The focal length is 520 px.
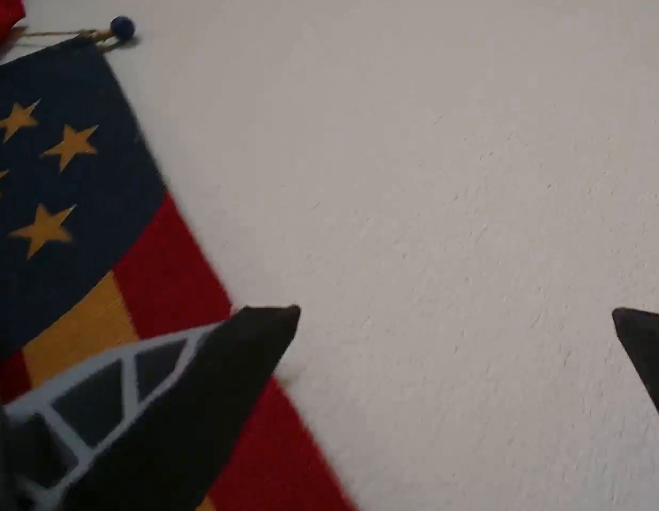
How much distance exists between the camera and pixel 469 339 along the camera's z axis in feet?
0.808

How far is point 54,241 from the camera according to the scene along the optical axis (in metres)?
0.294

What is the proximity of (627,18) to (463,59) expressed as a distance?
0.622 feet

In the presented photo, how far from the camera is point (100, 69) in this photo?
38.4 centimetres

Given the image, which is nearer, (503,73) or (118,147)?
(118,147)

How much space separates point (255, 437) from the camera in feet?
0.726

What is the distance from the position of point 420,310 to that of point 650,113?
0.244 metres

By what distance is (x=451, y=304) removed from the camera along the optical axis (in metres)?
0.259

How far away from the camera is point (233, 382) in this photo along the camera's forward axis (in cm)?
10.0

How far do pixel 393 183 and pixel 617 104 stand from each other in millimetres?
191

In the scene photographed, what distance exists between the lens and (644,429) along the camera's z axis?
0.211 metres

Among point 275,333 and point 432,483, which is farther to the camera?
point 432,483

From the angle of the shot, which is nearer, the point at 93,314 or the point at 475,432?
the point at 475,432

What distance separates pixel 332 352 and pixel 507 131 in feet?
0.630

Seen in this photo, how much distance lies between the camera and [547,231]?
0.917 feet

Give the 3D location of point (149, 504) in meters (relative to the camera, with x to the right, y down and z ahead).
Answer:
(-0.027, 0.037, 0.081)

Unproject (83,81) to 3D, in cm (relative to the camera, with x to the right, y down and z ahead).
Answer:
(-17.9, -12.0, 37.7)

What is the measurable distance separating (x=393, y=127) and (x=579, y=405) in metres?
0.208

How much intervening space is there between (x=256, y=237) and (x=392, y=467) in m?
0.139

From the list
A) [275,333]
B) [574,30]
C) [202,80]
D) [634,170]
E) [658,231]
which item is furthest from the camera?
[574,30]

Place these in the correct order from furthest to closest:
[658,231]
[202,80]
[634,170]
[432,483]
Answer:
[202,80] → [634,170] → [658,231] → [432,483]

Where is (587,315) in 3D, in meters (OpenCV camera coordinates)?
(0.128, 0.033, 0.247)

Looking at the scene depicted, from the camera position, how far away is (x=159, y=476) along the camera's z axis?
83 mm
